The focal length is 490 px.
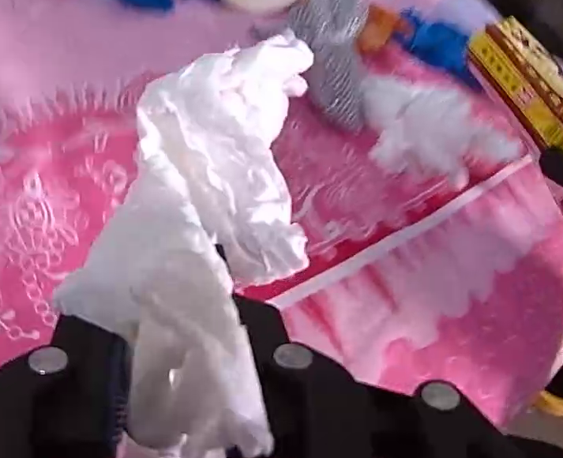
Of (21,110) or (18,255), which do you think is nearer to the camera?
(18,255)

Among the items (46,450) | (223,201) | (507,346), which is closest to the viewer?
(46,450)

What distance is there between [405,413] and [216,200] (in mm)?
60

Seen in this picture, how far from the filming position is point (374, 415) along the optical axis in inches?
3.20

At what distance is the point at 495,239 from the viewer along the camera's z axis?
256 millimetres

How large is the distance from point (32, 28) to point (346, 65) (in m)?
0.169

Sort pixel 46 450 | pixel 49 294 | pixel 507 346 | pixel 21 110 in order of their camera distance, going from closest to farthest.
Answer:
pixel 46 450, pixel 49 294, pixel 21 110, pixel 507 346

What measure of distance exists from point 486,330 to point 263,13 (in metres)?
0.233

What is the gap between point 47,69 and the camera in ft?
0.678

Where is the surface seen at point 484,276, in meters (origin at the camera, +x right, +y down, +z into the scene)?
(0.106, 0.027, 0.237)

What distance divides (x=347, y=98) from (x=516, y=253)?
131mm

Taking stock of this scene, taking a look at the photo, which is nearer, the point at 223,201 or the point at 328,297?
the point at 223,201

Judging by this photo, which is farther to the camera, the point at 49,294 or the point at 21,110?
the point at 21,110

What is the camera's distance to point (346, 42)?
256mm

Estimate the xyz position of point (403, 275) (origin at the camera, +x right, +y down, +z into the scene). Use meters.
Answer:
(0.055, 0.022, 0.214)

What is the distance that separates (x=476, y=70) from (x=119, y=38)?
21.0 cm

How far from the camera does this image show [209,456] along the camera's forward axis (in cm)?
7.5

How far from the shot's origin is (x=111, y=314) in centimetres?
8.8

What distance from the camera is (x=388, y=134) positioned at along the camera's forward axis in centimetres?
24.4

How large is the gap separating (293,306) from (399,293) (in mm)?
51

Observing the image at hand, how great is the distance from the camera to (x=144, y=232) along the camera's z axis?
95mm

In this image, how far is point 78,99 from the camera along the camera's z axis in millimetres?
204

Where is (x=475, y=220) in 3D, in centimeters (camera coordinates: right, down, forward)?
(10.9, -0.1, 25.7)
